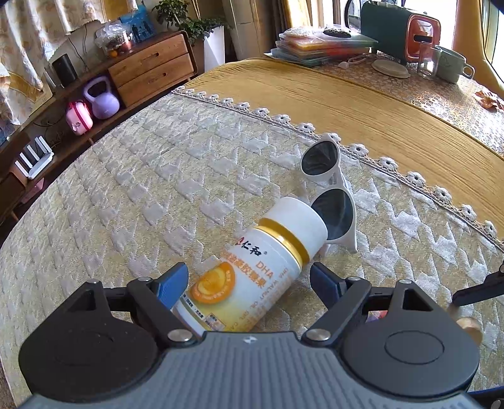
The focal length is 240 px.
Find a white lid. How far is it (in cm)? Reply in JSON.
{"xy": [294, 215], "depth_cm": 14.3}
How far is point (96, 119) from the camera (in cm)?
115.3
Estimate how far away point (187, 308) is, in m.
0.12
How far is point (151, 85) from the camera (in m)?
1.20
